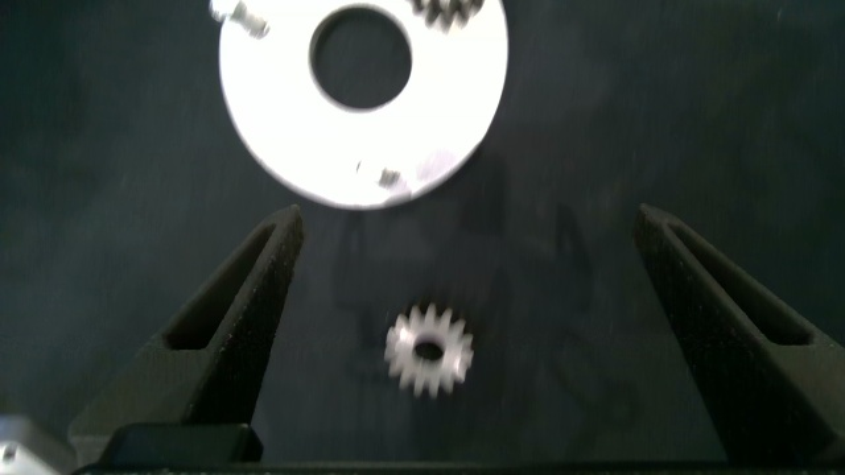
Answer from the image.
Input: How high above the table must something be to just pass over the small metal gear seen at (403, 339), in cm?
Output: 1.9
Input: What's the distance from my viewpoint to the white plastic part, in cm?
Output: 20.7
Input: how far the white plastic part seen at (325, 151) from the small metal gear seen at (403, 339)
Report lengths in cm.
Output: 9.9
